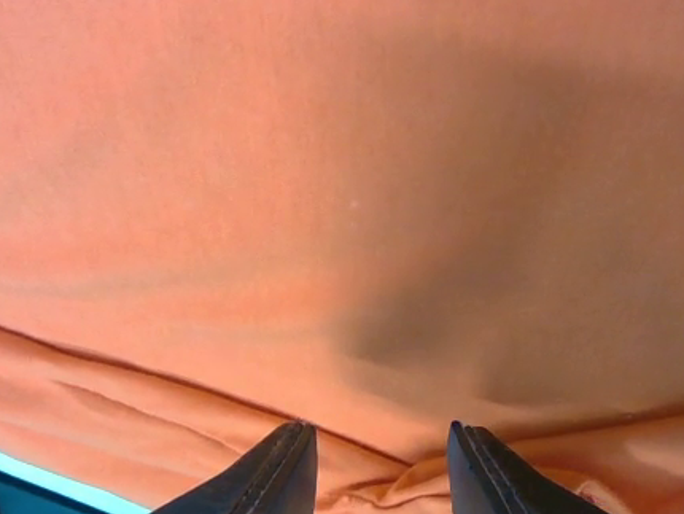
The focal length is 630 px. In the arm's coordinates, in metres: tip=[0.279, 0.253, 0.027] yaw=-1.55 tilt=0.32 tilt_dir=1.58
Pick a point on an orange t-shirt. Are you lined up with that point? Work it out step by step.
Orange t-shirt: pixel (387, 175)
Where the gripper would land: (394, 369)
Error right in the picture ~ -0.003 m
Error up in the picture ~ 0.057 m
Picture right, in the arm's axes = (cos(yaw), sin(yaw)) = (cos(-1.55), sin(-1.55)) = (0.021, -1.000)
Picture up, in the arm's axes = (-sin(yaw), cos(yaw)) = (1.000, 0.021)
Move = error right * picture right + error up * picture up = -0.003 * (0.021, -1.000) + 0.057 * (1.000, 0.021) = (0.057, 0.004) m
Goal = tip + move = (0.279, 0.253) + (0.057, 0.004) = (0.336, 0.257) m
Distance to move = sqrt(0.057**2 + 0.004**2) = 0.057 m
Lined up (within 0.02 m)? 0.057 >= 0.02, so no
